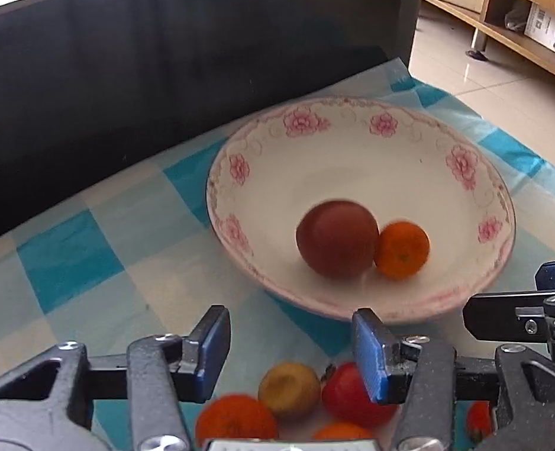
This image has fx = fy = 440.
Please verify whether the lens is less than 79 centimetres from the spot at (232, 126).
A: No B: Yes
B

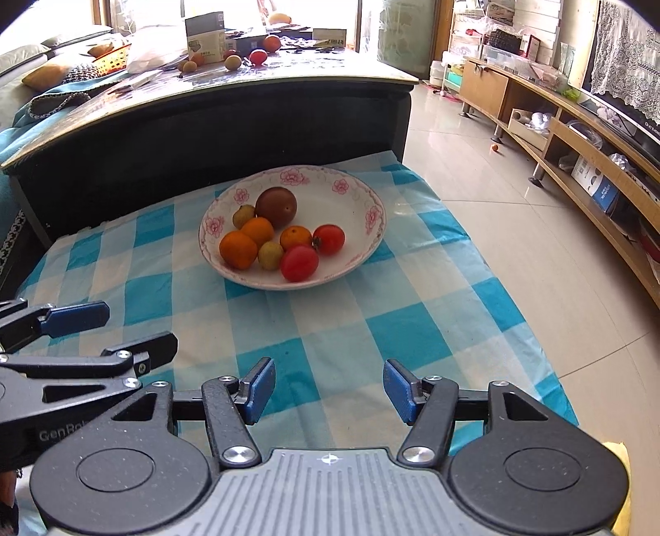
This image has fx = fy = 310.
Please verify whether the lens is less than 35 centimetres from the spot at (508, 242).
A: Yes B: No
B

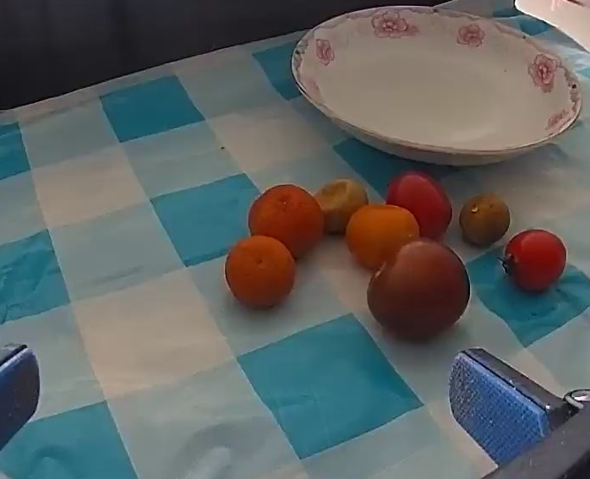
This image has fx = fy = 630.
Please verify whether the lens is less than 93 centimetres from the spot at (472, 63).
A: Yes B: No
A

